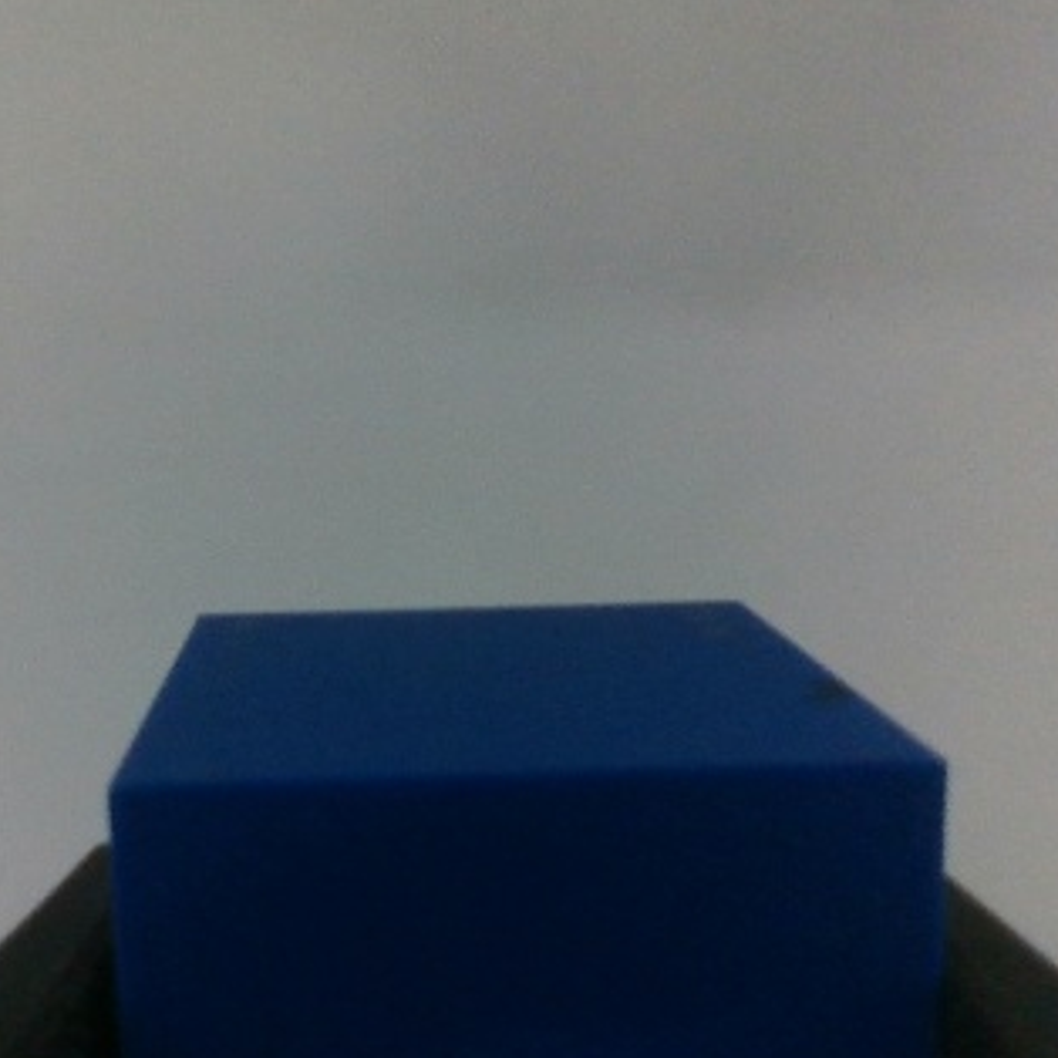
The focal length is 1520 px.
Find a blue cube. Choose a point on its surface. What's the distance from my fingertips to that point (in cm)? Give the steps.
Where the fingertips would meet: pixel (506, 979), depth ≈ 11.9 cm
Blue cube: pixel (530, 844), depth ≈ 10.7 cm
Ahead = object depth - fingertip depth = 10.7 - 11.9 = -1.2 cm
Right of the fingertips ≈ 0.1 cm
Down from the fingertips ≈ -1.3 cm
Straight-line distance = sqrt(ahead^2 + right^2 + down^2) = sqrt((-1.2)^2 + 0.1^2 + (-1.3)^2) = 1.8 cm
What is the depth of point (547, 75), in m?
0.251
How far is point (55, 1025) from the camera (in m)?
0.091
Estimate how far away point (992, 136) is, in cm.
25.6
